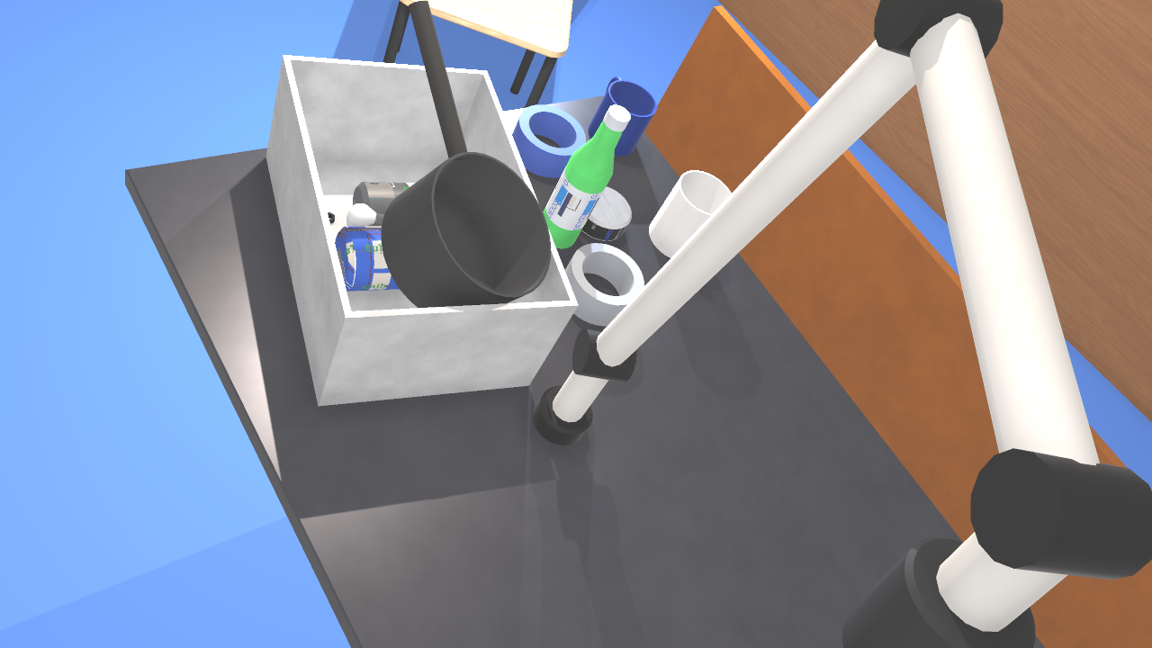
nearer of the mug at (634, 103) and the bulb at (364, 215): The bulb
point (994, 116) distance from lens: 0.5 m
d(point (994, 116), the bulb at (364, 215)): 0.8 m
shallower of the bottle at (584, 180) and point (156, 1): The bottle at (584, 180)
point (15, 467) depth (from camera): 1.7 m
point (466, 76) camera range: 1.2 m
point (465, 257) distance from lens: 1.1 m
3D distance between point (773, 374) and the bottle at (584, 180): 0.4 m
